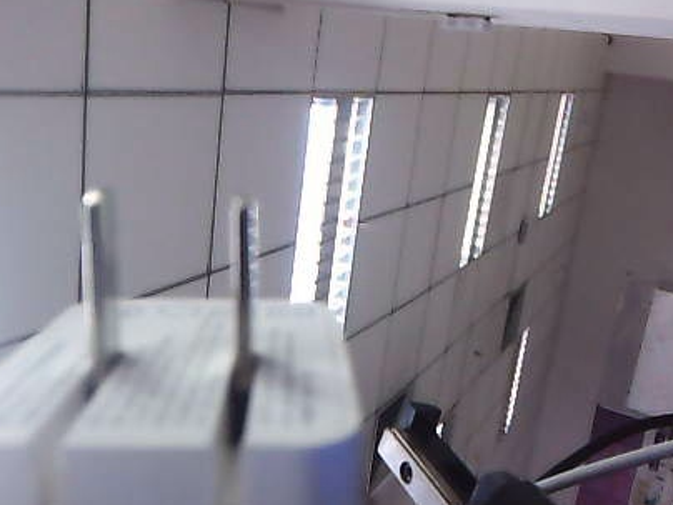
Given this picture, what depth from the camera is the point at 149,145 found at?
2179 millimetres

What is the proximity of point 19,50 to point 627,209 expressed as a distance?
734.5 centimetres

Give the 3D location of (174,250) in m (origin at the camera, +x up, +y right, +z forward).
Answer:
(0.005, -0.522, 2.401)

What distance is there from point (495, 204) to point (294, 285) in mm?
2779

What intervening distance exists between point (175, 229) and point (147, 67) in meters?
0.532

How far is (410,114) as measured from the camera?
393.7cm

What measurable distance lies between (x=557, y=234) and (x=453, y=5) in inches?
239.22

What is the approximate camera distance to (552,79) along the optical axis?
6.244m

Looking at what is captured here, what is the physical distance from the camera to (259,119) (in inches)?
106.20

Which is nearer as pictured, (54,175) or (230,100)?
(54,175)

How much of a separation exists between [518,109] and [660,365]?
3673 mm

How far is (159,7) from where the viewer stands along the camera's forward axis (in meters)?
2.087

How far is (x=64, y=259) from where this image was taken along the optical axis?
1970 mm

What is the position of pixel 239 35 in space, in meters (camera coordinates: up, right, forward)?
(0.713, -0.321, 2.469)

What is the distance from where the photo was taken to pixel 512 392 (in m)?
7.233

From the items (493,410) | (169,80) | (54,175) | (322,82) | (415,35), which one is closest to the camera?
(54,175)

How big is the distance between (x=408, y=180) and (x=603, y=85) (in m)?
4.762

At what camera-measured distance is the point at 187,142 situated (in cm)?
234.2

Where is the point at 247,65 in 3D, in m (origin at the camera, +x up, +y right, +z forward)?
(0.633, -0.302, 2.546)

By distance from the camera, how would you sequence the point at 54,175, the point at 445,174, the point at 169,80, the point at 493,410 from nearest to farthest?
the point at 54,175, the point at 169,80, the point at 445,174, the point at 493,410

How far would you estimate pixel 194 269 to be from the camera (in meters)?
2.527

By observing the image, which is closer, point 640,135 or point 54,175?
point 54,175
